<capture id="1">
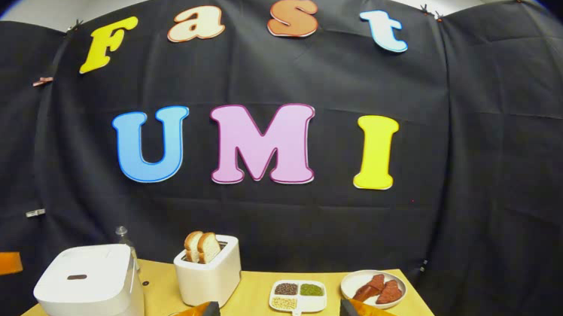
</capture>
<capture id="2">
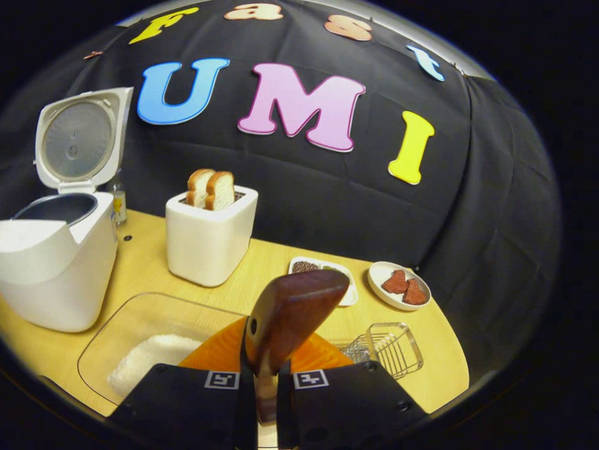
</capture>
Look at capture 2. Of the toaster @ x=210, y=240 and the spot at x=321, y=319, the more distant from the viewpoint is the toaster @ x=210, y=240.
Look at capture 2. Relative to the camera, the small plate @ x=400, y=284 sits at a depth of 46 cm.
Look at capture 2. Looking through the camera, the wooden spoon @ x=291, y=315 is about 6 cm away.
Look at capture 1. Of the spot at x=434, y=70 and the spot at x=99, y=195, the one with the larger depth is the spot at x=434, y=70.
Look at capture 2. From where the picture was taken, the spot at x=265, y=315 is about 7 cm away.
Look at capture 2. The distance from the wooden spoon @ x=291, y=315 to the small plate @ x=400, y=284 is 50 cm.
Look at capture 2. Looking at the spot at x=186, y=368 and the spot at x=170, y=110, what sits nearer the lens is the spot at x=186, y=368.
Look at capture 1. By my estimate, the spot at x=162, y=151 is 81 cm from the camera.
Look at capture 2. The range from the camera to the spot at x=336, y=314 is 34 cm.
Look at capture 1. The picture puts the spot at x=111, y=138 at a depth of 77 cm.
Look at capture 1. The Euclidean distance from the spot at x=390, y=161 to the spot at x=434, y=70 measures 57 cm.
